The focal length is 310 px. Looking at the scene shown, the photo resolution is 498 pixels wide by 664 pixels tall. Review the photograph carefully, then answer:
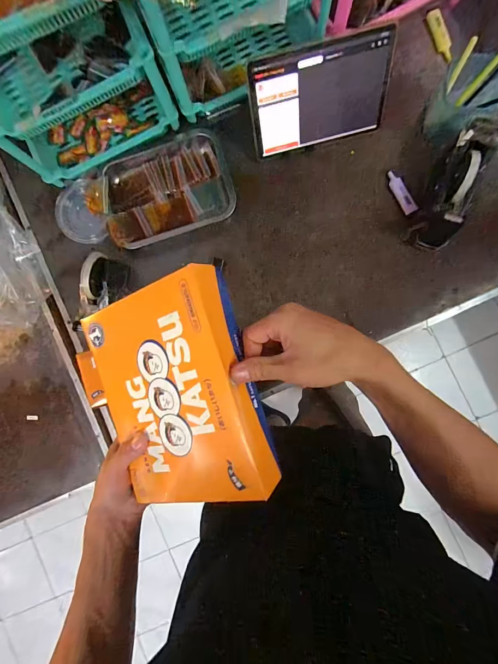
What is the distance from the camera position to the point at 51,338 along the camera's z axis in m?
0.686

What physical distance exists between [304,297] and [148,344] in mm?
405

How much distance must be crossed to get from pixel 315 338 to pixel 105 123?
67.6 cm

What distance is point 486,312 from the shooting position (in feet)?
4.620

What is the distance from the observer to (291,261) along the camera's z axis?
0.647 metres

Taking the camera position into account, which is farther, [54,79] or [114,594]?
[54,79]

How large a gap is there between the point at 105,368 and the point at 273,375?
194 millimetres

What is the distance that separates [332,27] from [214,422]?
0.716 meters

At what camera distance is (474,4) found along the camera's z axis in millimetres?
594

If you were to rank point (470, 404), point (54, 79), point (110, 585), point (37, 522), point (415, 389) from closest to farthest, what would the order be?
1. point (415, 389)
2. point (110, 585)
3. point (54, 79)
4. point (470, 404)
5. point (37, 522)

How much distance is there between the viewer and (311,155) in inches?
25.49

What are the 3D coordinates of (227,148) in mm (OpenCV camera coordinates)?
(-43, -365, 623)

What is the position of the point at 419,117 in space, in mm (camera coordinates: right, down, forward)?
(348, -438, 640)

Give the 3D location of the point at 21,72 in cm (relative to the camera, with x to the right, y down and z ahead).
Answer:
(-39.4, -45.0, 54.3)

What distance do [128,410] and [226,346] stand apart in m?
0.138

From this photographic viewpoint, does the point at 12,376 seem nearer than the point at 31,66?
No

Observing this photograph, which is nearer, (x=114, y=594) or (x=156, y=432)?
(x=156, y=432)

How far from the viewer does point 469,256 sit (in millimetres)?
664

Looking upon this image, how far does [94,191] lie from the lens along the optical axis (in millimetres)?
638

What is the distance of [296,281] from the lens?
64.8cm

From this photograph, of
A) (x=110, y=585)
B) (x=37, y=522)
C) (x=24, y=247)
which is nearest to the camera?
(x=110, y=585)

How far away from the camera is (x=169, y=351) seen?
0.295 m

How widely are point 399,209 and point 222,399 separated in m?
0.574
